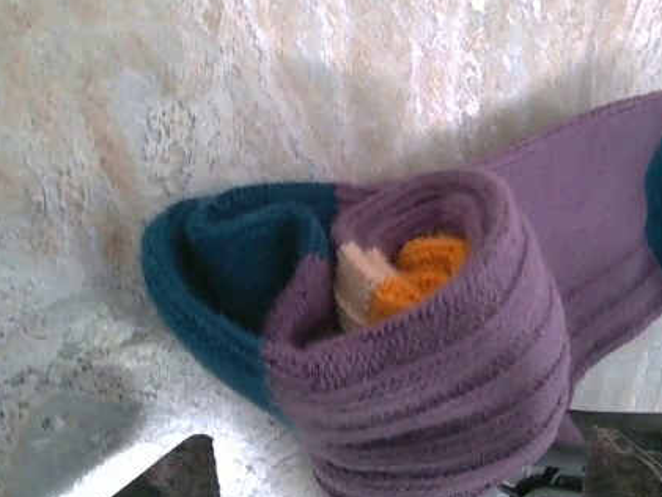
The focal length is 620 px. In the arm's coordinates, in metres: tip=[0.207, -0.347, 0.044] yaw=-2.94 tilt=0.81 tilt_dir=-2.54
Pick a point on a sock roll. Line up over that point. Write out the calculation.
Sock roll: at (428, 346)
Spot straight below the gripper: (389, 459)
Gap right in the picture ~ 0.002 m
Gap up in the picture ~ 0.020 m
Picture right, in the arm's axes = (cos(yaw), sin(yaw)) = (cos(-2.94), sin(-2.94)) = (-0.980, -0.200)
Picture up, in the arm's axes = (-sin(yaw), cos(yaw)) = (0.200, -0.980)
Move = gap right * picture right + gap up * picture up = 0.002 * (-0.980, -0.200) + 0.020 * (0.200, -0.980) = (0.002, -0.020) m
Goal = tip + move = (0.207, -0.347) + (0.002, -0.020) = (0.209, -0.367) m
Distance to move = sqrt(0.002**2 + (-0.020)**2) = 0.02010 m
Lined up already (within 0.02 m)? 0.02010 >= 0.02, so no
